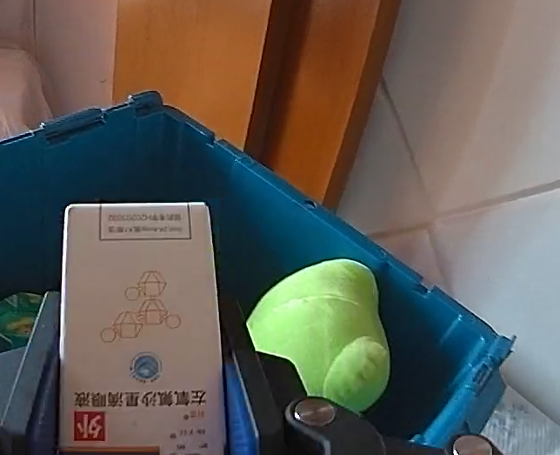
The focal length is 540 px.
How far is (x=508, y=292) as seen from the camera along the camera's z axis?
2.376ft

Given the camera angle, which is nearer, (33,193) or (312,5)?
(33,193)

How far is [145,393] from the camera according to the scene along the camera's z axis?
0.094 meters

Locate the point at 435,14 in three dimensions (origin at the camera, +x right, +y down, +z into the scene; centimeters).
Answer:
(21.4, -26.3, 63.8)

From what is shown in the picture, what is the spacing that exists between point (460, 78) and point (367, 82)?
12.9cm

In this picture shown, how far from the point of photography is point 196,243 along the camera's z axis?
110 millimetres

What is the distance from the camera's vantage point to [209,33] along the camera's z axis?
0.686 meters

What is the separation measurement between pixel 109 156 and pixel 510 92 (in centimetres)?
48.9

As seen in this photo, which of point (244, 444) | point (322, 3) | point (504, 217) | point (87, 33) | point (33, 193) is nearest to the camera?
point (244, 444)

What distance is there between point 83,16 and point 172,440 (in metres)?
1.225

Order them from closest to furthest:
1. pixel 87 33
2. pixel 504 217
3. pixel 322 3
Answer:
pixel 322 3 < pixel 504 217 < pixel 87 33

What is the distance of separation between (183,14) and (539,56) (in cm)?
48.5

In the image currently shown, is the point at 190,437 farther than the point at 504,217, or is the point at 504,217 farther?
the point at 504,217

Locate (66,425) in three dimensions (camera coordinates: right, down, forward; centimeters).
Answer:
(-3.7, 3.7, 8.8)

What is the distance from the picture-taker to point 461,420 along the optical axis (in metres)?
0.298

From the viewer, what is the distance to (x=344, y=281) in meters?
0.381

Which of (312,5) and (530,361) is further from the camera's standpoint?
(530,361)

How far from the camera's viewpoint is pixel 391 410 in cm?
44.0

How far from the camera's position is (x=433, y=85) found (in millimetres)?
684

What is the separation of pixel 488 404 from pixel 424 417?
0.087m

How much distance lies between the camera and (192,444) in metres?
0.092

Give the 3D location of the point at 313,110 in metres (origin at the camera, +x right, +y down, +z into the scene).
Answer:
(0.047, -0.151, 0.691)

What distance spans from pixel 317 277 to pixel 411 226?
448mm
